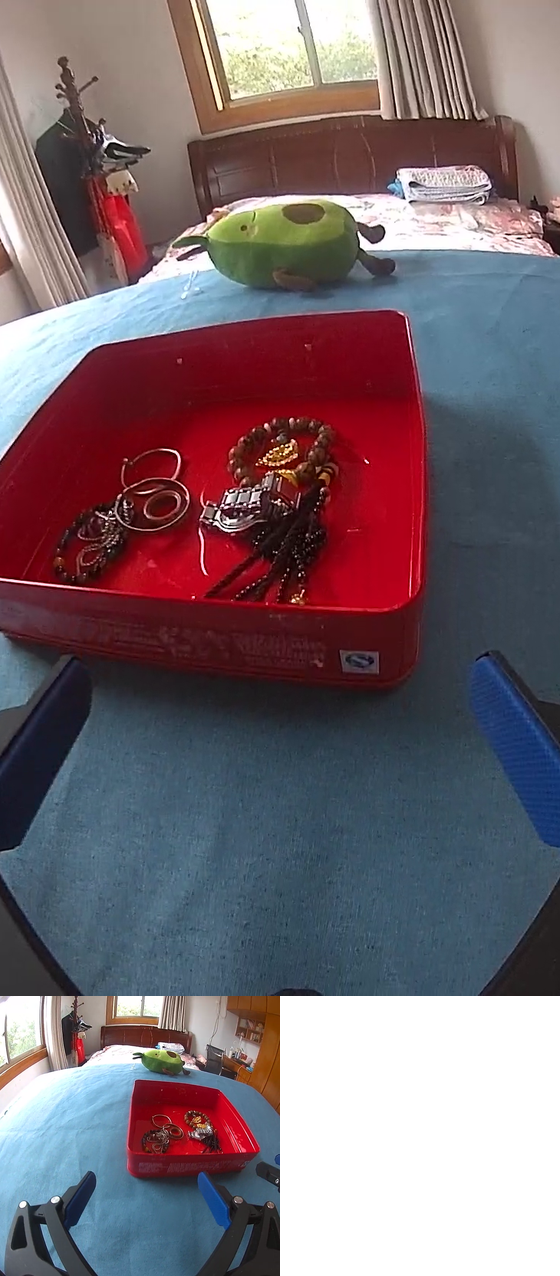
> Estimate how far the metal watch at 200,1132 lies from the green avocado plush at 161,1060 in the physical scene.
distance from the green avocado plush at 161,1060 to the metal watch at 200,1132 is roughly 36.6 cm
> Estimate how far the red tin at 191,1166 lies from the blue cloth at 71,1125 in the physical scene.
distance from the blue cloth at 71,1125 to the red tin at 191,1166 is roughly 27.3 cm
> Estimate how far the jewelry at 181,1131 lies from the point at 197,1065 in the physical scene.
distance from the point at 197,1065 to the jewelry at 181,1131 is roughly 242.1 cm
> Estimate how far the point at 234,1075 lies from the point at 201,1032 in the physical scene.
distance from the point at 201,1032 to the point at 234,1075 is roughly 118.3 cm
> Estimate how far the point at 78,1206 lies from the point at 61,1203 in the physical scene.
distance from the point at 61,1203 to the point at 78,1206 is roughly 1.3 cm
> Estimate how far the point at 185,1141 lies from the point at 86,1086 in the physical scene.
distance from the point at 86,1086 to the point at 185,1141 is roughly 37.6 cm
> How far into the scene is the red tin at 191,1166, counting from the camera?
In camera coordinates, the red tin at 191,1166 has a depth of 18.5 cm.
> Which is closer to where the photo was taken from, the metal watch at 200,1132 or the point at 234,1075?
Between the metal watch at 200,1132 and the point at 234,1075, the one that comes first in depth is the metal watch at 200,1132.
